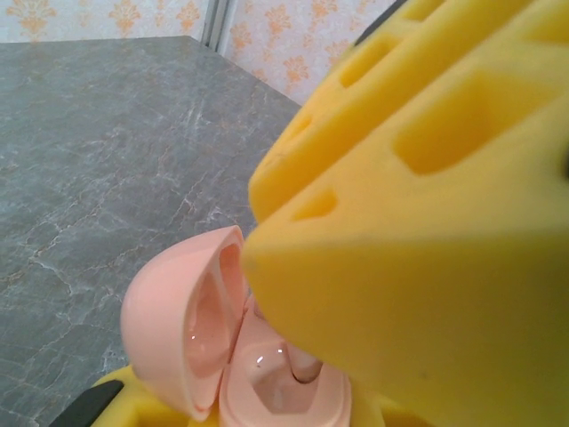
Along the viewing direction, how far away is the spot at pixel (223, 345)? 8 cm
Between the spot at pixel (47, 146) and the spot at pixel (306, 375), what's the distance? 37 cm
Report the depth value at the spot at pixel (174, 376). 6 cm
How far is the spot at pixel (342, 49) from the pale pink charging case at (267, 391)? 65 cm
